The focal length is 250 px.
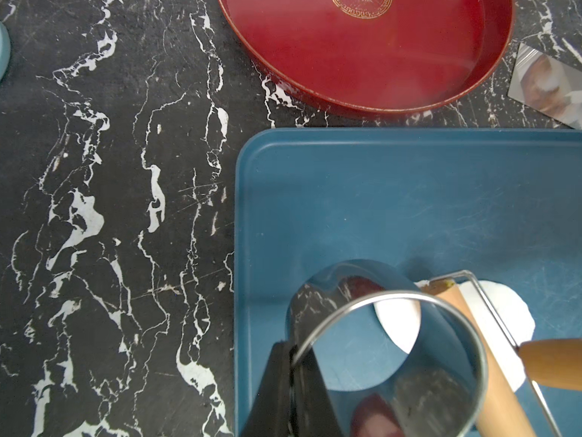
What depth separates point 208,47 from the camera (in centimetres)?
23.3

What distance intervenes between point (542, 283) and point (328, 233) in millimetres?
184

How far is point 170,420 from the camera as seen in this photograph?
17.4 centimetres

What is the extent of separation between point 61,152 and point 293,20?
0.23 m

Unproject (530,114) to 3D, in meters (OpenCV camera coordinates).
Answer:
(0.244, -0.099, 0.251)

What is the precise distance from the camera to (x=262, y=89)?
9.06 inches

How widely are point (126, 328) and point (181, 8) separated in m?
0.27

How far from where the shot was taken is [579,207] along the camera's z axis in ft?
0.75

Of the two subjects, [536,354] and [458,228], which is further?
[458,228]

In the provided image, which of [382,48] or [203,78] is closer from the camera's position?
[203,78]

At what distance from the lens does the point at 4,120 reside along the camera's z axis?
0.20 metres

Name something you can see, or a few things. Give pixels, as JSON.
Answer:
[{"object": "shiny metal ring cutter", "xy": [351, 281]}]

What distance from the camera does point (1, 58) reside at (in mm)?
206

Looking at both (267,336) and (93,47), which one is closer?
(267,336)

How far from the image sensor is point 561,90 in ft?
0.85

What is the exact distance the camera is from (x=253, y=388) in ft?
0.59

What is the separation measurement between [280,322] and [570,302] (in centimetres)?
24.0

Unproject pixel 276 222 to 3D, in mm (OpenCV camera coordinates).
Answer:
(-12, 3, 204)
